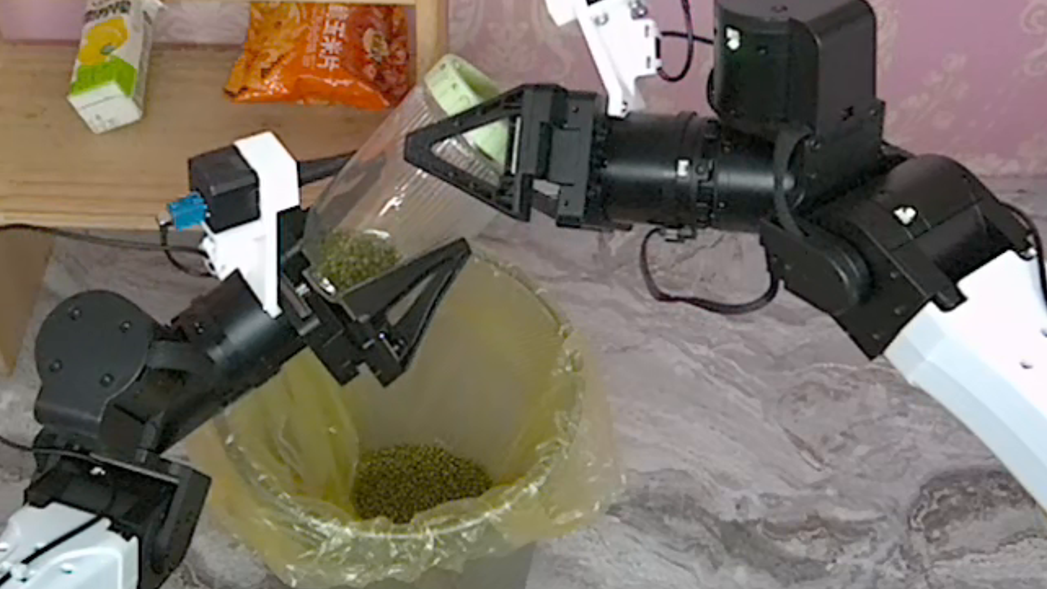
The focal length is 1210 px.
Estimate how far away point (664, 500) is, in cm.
100.5
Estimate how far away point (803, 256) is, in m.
0.53
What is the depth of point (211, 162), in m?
0.59
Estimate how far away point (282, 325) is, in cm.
64.9
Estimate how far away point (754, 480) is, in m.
1.02
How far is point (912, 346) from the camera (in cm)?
51.7
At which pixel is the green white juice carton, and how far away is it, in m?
(114, 36), 0.971 m
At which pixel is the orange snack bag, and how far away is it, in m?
(286, 53), 0.972 m
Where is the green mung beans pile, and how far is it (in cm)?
(390, 483), 97.2 cm
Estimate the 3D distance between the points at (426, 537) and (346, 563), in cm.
4.7
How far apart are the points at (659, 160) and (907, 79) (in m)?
0.68
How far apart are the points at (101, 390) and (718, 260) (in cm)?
74.7
